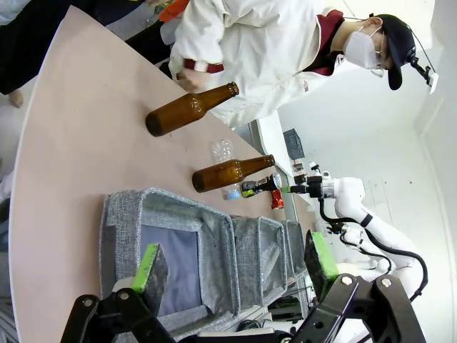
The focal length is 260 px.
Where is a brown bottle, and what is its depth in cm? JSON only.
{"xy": [191, 107], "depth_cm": 45.0}
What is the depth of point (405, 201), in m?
2.93
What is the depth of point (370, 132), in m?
3.34
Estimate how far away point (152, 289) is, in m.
0.11
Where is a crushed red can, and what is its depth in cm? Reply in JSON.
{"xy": [276, 198], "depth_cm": 113.1}
